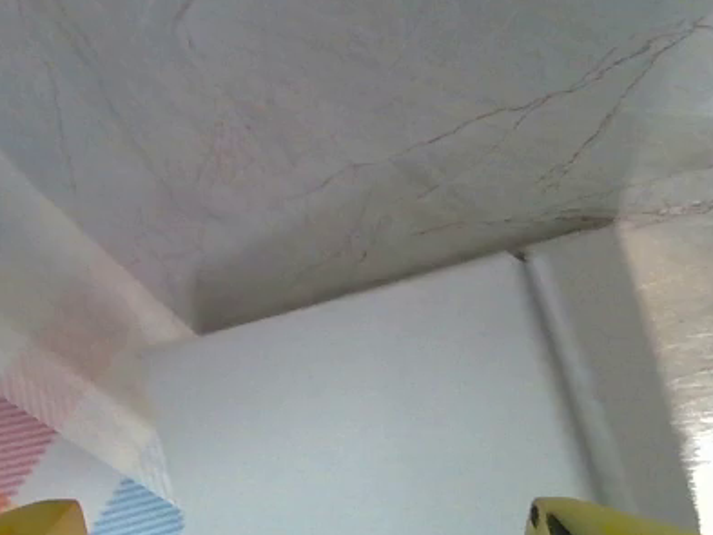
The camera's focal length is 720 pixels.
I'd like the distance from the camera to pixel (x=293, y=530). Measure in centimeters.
22.4 cm
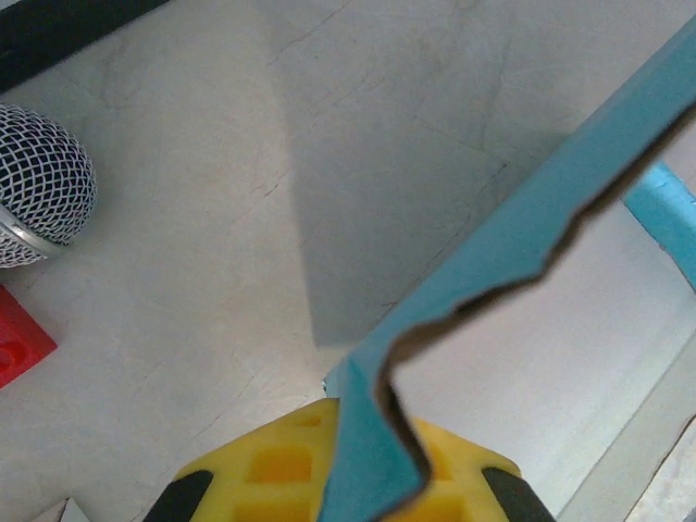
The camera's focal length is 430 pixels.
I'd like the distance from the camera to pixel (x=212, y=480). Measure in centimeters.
6.1 cm
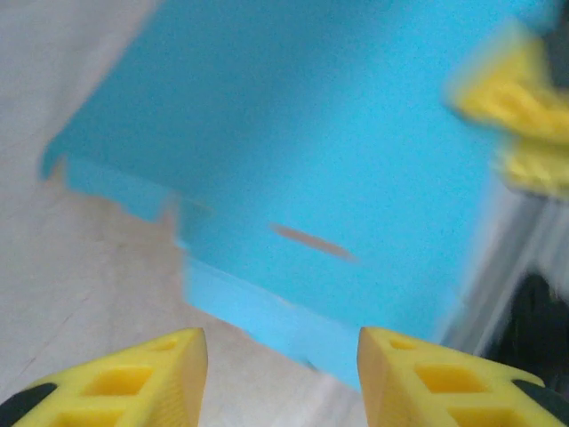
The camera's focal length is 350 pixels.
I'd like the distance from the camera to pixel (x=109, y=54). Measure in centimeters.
33.4 cm
